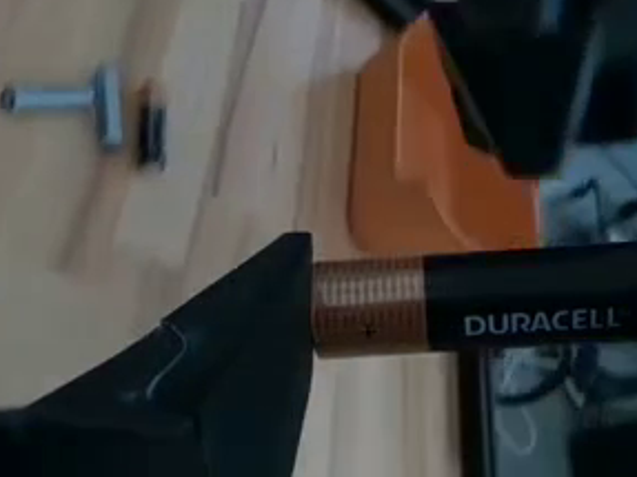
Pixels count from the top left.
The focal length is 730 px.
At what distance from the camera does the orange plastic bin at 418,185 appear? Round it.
Maybe 45 cm.

